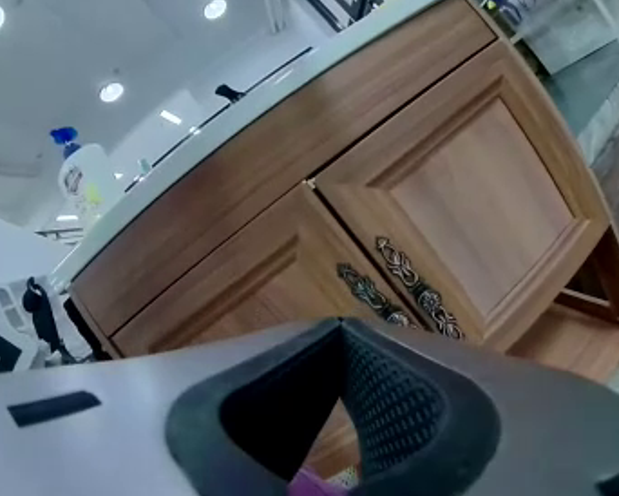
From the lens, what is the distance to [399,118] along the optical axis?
224mm

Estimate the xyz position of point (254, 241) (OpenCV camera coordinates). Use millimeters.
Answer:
(-50, -5, 249)

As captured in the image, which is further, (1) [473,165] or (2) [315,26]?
(2) [315,26]

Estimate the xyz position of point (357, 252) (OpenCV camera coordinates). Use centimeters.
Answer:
(4.3, 0.5, 24.6)

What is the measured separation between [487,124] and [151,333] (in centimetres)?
41.1

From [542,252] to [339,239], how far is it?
0.769ft

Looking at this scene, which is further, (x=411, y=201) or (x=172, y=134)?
(x=172, y=134)

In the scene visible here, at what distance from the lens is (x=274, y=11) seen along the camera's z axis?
4830mm

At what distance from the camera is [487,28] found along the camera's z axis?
202mm

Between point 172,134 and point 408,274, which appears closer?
point 408,274

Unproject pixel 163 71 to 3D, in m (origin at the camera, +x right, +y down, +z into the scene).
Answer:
(-3.286, -3.605, 4.827)

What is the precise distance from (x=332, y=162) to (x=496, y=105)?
0.193m

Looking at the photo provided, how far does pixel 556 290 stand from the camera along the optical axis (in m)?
0.246

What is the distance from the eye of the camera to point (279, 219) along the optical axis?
0.245m

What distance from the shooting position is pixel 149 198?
24.6 centimetres

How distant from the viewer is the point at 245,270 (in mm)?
255

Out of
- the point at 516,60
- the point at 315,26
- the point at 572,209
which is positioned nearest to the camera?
the point at 516,60

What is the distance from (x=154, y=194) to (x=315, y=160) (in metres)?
0.157

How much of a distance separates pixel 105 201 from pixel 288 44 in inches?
268.58

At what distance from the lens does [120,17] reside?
301.6cm

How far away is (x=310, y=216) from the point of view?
0.243 meters

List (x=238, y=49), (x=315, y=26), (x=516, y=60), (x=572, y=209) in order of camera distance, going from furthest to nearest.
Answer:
1. (x=238, y=49)
2. (x=315, y=26)
3. (x=572, y=209)
4. (x=516, y=60)

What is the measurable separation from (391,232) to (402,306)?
0.072m
